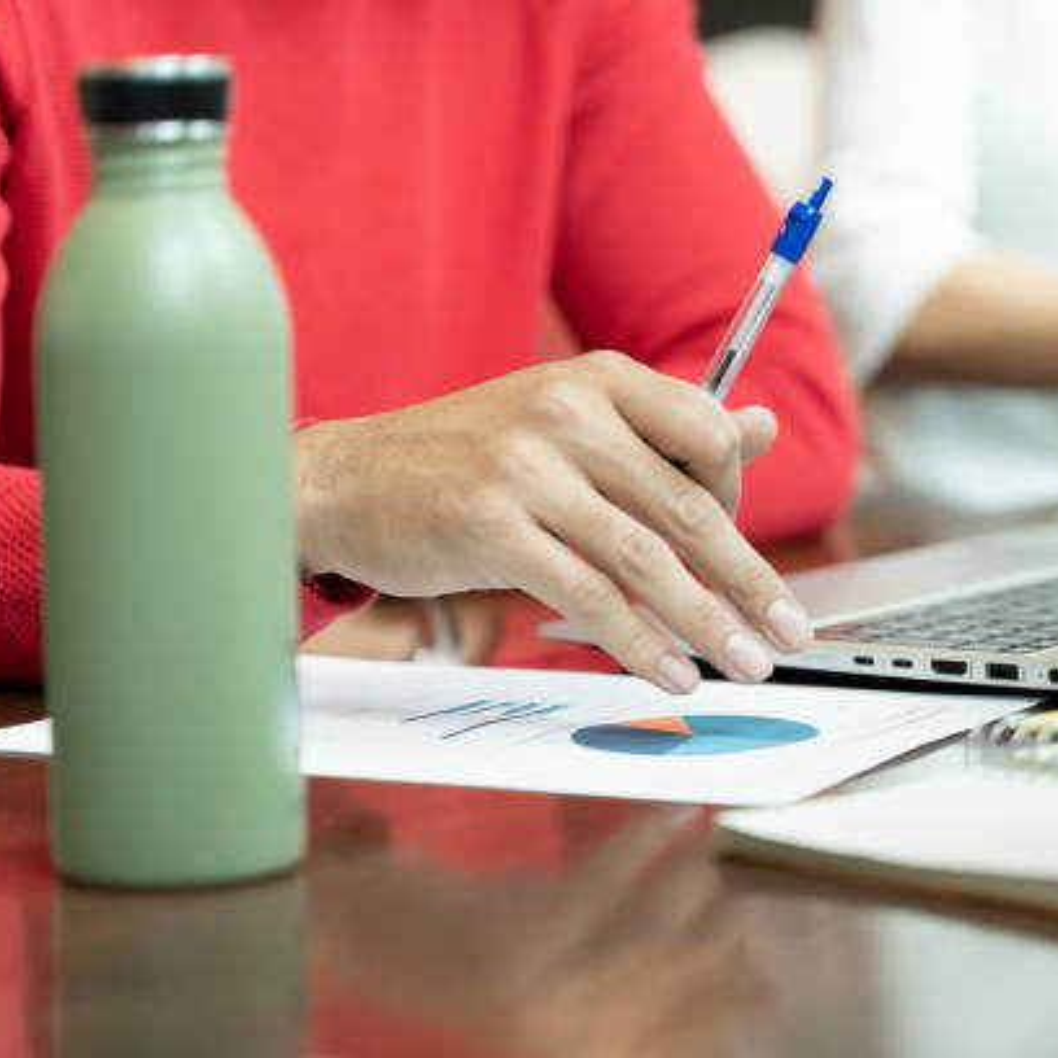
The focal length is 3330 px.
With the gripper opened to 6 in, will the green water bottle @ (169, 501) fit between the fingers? yes
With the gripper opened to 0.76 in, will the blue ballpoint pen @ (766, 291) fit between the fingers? yes
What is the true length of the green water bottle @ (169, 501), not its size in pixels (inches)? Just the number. 7.9
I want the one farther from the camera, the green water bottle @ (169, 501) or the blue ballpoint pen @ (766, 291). blue ballpoint pen
